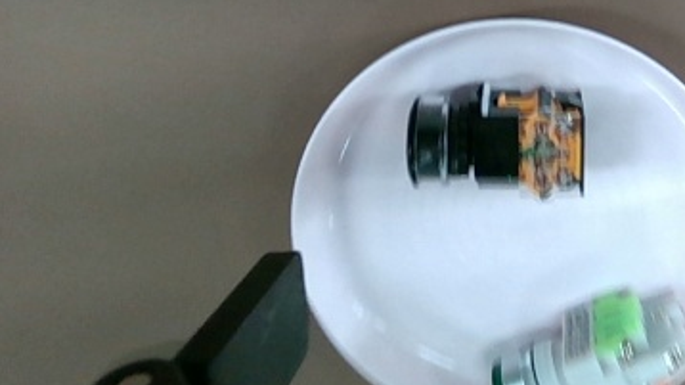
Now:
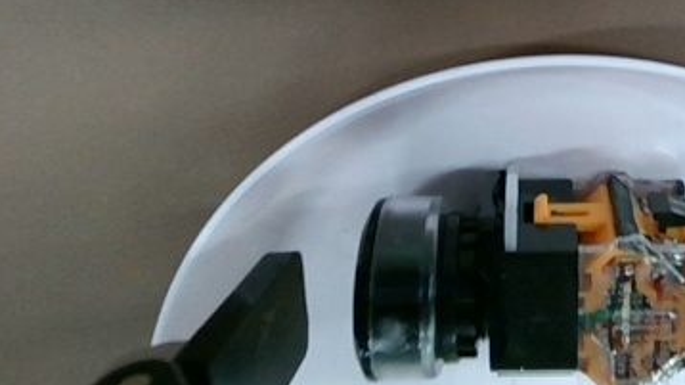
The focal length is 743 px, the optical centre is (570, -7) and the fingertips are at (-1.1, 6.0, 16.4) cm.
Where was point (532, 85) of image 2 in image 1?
[500, 36]
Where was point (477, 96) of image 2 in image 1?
[469, 42]
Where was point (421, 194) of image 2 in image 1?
[440, 94]
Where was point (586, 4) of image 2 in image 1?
out of view
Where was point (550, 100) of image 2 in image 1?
[508, 45]
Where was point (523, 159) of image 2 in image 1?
[495, 78]
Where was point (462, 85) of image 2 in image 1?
[460, 36]
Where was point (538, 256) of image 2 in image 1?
[498, 119]
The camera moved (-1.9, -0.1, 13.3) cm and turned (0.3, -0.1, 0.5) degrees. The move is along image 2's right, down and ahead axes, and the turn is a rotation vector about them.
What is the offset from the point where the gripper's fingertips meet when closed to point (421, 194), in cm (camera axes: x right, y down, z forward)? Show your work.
Match in image 1: (440, 94)
Lens distortion: small
Without the rotation = (440, 94) rotated by (-0.3, 0.1, -0.5) degrees = (442, 99)
Shift in y = 99 − 194 = -95 px
Pixels from centre = 99 − (-7) = 106 px
Depth = (focal length × move down − pixels from centre × move ahead) ÷ shift = (743 × (-0.1) − 106 × 13.3) ÷ (-95) = (-74.3 − 1409.8) ÷ (-95) = -1484.1 ÷ (-95) = 15.6 cm
Right of the camera = (x − centre x) × depth ÷ focal length = (421 − 570) × 15.6 ÷ 743 = -3.1 cm
Down from the camera = (y − centre y) × depth ÷ focal length = (194 − (-7)) × 15.6 ÷ 743 = 4.2 cm
From the fingertips = (right, down, depth) − fingertips = (-3.1, 4.2, 15.6) − (-1.1, 6.0, 16.4) = (-2.0, -1.8, -0.8) cm
Between the fingers? no
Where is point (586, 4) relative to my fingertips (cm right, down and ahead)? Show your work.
Match in image 1: out of view, so can't triangulate
Depth by eye ≈ 15.7 cm
Right of the camera = (x − centre x) × depth ÷ focal length = (586 − 570) × 15.7 ÷ 743 = 0.3 cm
Down from the camera = (y − centre y) × depth ÷ focal length = (4 − (-7)) × 15.7 ÷ 743 = 0.2 cm
From the fingertips = (right, down, depth) − fingertips = (0.3, 0.2, 15.7) − (-1.1, 6.0, 16.4) = (1.4, -5.8, -0.7) cm
Between the fingers? no
